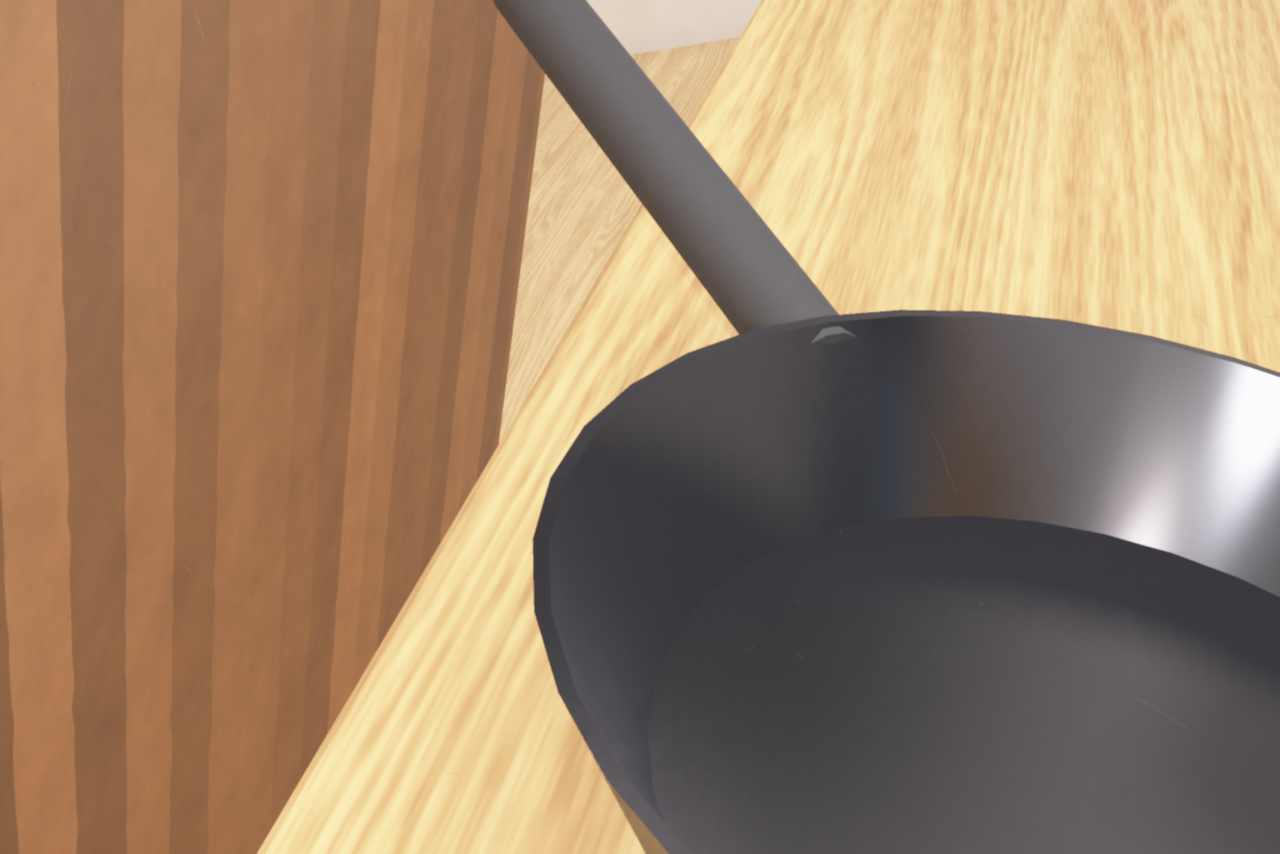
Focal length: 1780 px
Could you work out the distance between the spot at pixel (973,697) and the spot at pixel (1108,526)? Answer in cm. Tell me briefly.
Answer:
That's roughly 8.1 cm.
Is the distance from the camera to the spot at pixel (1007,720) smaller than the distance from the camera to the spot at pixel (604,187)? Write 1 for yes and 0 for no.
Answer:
1
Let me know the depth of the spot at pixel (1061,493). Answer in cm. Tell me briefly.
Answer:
About 42.6 cm from the camera.
